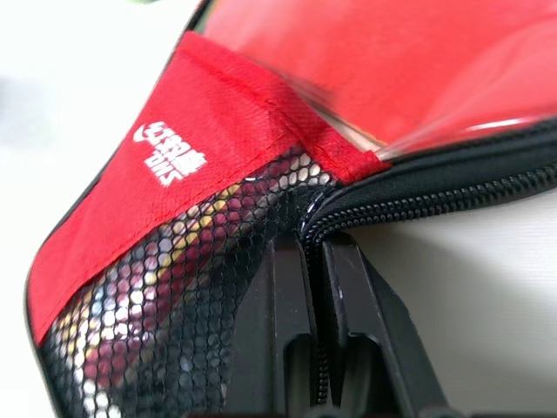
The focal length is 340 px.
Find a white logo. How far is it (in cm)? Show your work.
Pixel: (172, 161)
Endpoints: (147, 166), (181, 138)
Size in the image = √((181 - 147)² + (166 - 138)²) = 44 px
Physical size ≈ 1.5 cm
Depth = focal length · physical size / size in the image = 340 · 1.5 / 44 = 11.6 cm
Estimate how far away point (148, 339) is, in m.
0.100
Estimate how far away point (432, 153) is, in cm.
8.1
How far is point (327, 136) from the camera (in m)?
0.098
